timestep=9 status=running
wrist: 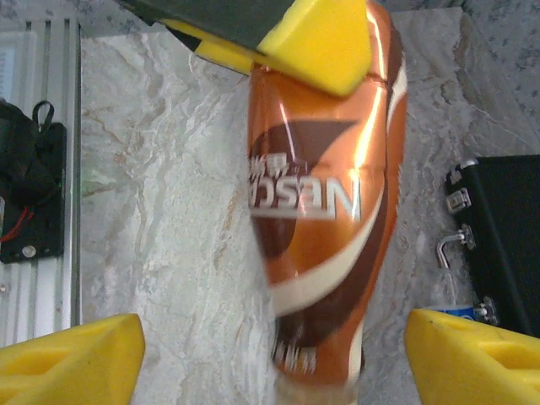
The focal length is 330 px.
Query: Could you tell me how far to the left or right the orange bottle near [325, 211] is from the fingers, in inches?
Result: right: 0.6
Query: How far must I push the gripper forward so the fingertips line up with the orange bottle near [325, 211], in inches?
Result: 1.0
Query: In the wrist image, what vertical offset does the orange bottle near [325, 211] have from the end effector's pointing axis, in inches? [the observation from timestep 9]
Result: up: 1.0
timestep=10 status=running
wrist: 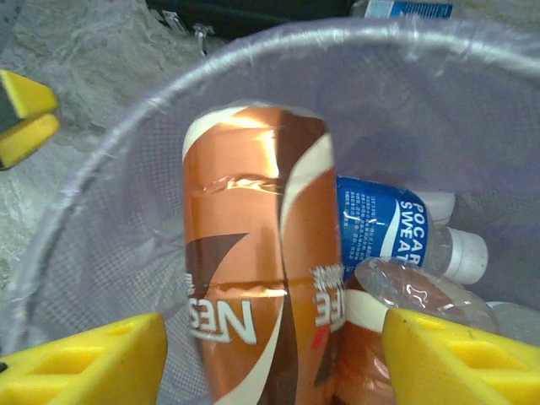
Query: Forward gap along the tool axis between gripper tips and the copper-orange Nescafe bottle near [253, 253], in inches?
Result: 0.6
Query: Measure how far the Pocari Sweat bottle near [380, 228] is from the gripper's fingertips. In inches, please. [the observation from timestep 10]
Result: 3.5
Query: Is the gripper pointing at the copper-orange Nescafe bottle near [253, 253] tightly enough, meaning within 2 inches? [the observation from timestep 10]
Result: Yes.
